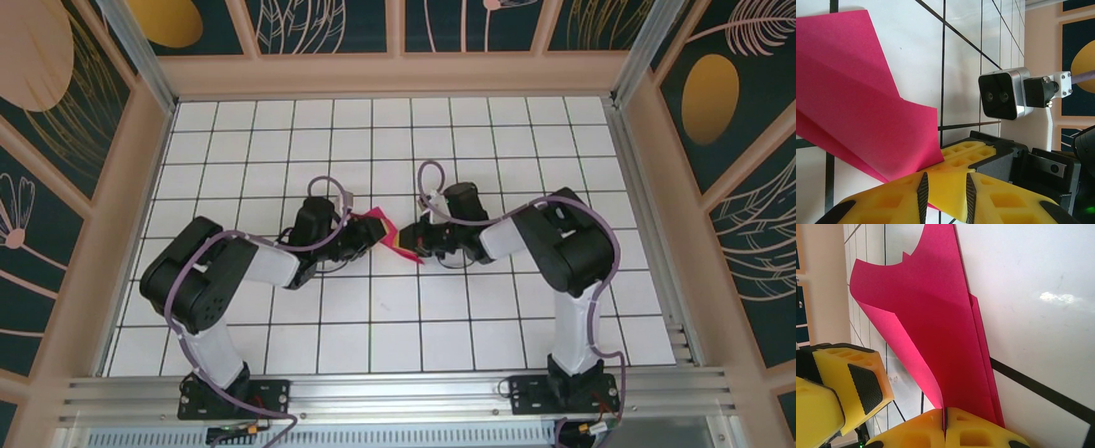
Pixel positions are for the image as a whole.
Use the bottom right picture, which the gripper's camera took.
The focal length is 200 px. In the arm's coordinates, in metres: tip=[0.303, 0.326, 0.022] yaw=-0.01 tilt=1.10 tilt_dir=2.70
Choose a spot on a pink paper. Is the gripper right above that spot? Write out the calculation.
Pink paper: pixel (931, 323)
Spot straight below the gripper: (967, 413)
Gap right in the picture: about -0.017 m
Gap up in the picture: about 0.045 m
Picture right, in the arm's axes = (cos(yaw), sin(yaw)) = (cos(-0.01), sin(-0.01)) = (1.000, -0.010)
Picture up, in the arm's axes = (-sin(yaw), cos(yaw)) = (0.010, 1.000)
Move = gap right * picture right + gap up * picture up = -0.017 * (1.000, -0.010) + 0.045 * (0.010, 1.000) = (-0.017, 0.045) m
New position = tip + move = (0.303, 0.326) + (-0.017, 0.045) = (0.286, 0.371) m
Distance to move = sqrt((-0.017)^2 + 0.045^2) = 0.048 m
Lined up (within 0.02 m)? 0.048 >= 0.02, so no
